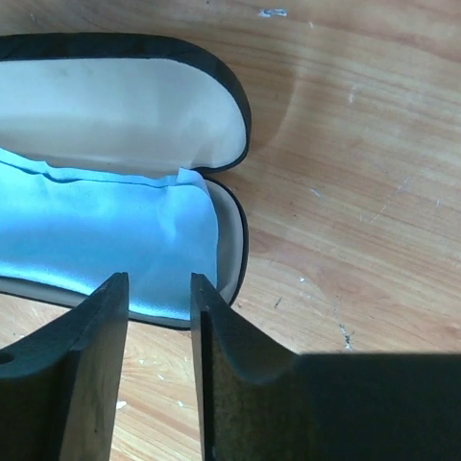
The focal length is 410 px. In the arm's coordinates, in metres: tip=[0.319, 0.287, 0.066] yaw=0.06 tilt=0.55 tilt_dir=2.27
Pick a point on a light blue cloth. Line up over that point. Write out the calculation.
Light blue cloth: pixel (60, 226)
Going straight down, the gripper lands at: (177, 257)
Error right in the image ≈ -0.057 m
Error up in the image ≈ 0.003 m
Image right, in the arm's axes = (cos(yaw), sin(yaw)) = (cos(0.06), sin(0.06)) = (0.998, 0.060)
Image up, in the arm's axes = (-sin(yaw), cos(yaw)) = (-0.060, 0.998)
Move = error right × image right + error up × image up = -0.057 × (0.998, 0.060) + 0.003 × (-0.060, 0.998) = (-0.057, 0.000) m
Target = tip + move = (0.319, 0.287) + (-0.057, 0.000) = (0.262, 0.287) m
Length of the move = √((-0.057)² + 0.000²) = 0.057 m
Lined up before moving (within 0.02 m)? 0.057 ≥ 0.02, so no
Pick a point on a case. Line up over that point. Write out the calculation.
Case: pixel (117, 103)
Going straight down, the gripper lands at: (177, 257)
Error right in the image ≈ -0.026 m
Error up in the image ≈ 0.058 m
Image right, in the arm's axes = (cos(yaw), sin(yaw)) = (cos(0.06), sin(0.06)) = (0.998, 0.060)
Image up, in the arm's axes = (-sin(yaw), cos(yaw)) = (-0.060, 0.998)
Move = error right × image right + error up × image up = -0.026 × (0.998, 0.060) + 0.058 × (-0.060, 0.998) = (-0.029, 0.056) m
Target = tip + move = (0.319, 0.287) + (-0.029, 0.056) = (0.290, 0.343) m
Length of the move = √((-0.029)² + 0.056²) = 0.063 m
Lined up before moving (within 0.02 m)? 0.063 ≥ 0.02, so no
